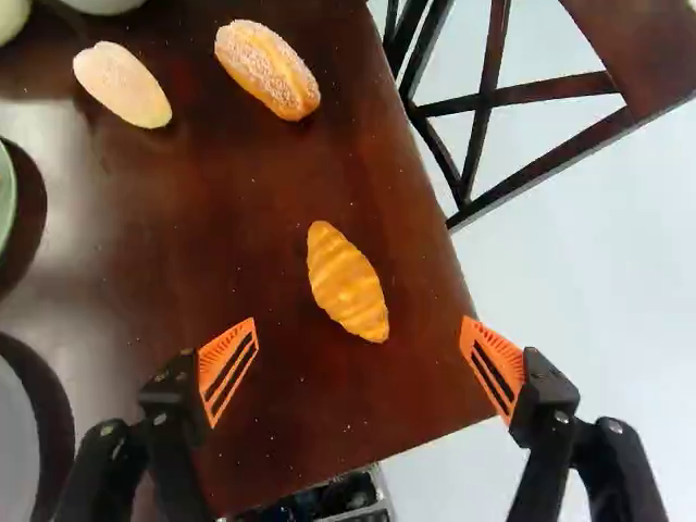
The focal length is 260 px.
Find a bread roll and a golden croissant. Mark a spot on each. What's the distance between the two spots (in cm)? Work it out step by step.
Bread roll: at (252, 53), depth ~ 26.6 cm
Golden croissant: at (344, 280), depth ~ 25.4 cm
Gap in the image plane ~ 25.5 cm
Depth gap = 26.6 - 25.4 = 1.2 cm
Distance = sqrt(gap in the image plane**2 + depth gap**2) = sqrt(25.5**2 + 1.2**2) = 25.5 cm
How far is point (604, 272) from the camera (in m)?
1.130
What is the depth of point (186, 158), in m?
0.299
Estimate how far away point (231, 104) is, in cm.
31.7
